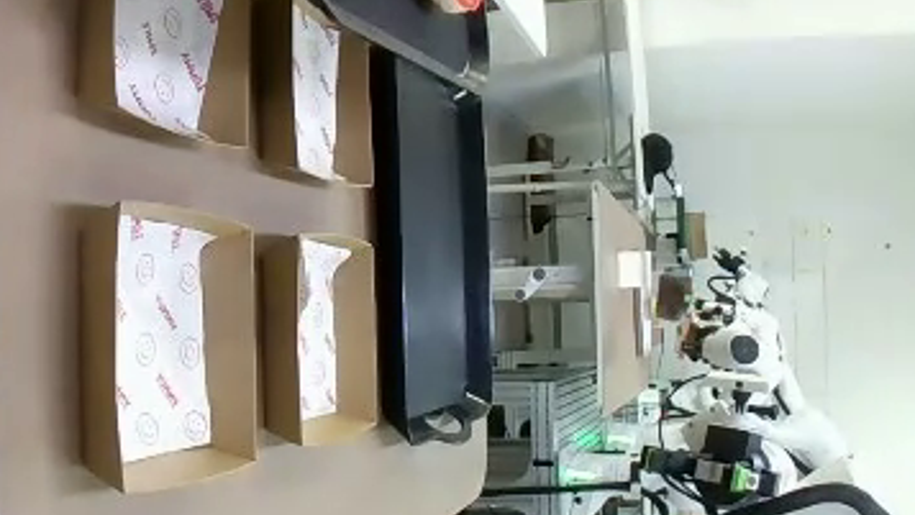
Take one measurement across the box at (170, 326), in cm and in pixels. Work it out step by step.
Real size ≈ 15.7 cm
Endpoints: (170, 208), (170, 485)
Size in the image = 485 - 208 = 277 px
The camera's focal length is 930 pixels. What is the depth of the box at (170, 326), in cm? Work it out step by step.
Depth = focal length × real size / size in the image = 930 × 15.7 / 277 = 52.7 cm
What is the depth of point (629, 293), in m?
2.684
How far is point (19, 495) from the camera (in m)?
0.407
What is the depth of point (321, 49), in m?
0.701
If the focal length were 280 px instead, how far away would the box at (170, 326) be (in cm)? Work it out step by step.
Depth = focal length × real size / size in the image = 280 × 15.7 / 277 = 15.9 cm
